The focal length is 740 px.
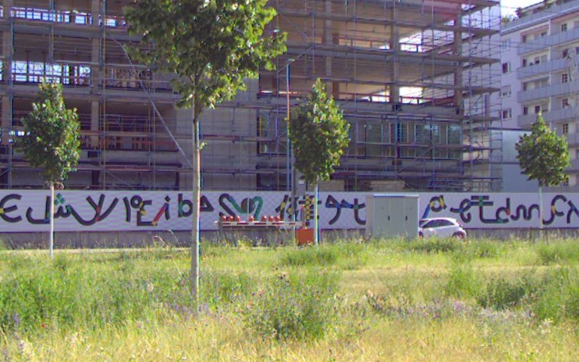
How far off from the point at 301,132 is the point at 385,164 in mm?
27639

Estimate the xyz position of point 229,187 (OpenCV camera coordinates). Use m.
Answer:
(-3.40, 0.33, 40.69)

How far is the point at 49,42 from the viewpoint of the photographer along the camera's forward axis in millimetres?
41439

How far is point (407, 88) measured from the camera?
65405 mm

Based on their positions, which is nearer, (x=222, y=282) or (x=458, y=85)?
(x=222, y=282)

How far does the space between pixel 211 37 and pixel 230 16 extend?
1.94 ft

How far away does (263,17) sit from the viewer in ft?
31.5

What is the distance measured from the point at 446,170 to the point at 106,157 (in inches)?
960

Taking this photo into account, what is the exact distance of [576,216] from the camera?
48.2 meters

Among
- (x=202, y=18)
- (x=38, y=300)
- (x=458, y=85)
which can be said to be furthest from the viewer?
(x=458, y=85)

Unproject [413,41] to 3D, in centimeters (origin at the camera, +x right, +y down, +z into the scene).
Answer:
(866, -959, 5527)

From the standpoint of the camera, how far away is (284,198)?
4202 cm

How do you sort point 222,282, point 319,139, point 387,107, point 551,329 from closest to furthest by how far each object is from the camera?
1. point 551,329
2. point 222,282
3. point 319,139
4. point 387,107

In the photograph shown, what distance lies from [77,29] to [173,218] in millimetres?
13553

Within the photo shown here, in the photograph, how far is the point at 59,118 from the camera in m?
23.3

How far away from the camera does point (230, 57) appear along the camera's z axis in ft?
31.4

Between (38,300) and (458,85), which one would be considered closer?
(38,300)

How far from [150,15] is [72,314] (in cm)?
412

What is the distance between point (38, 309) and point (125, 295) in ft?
3.46

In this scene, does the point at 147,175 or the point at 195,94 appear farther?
the point at 147,175

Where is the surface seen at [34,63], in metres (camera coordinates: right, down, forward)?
(-18.23, -8.08, 50.91)

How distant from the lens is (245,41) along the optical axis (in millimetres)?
9835

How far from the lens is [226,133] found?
46883 mm
